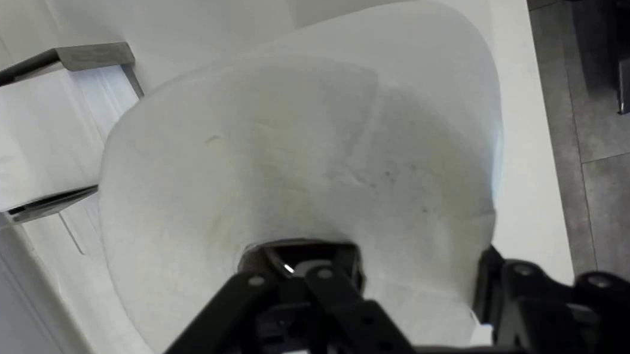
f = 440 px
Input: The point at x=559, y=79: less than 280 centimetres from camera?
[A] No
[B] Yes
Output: B
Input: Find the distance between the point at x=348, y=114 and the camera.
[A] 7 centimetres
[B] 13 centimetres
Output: B
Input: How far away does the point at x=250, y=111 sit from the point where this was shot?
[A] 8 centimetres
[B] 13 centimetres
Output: B
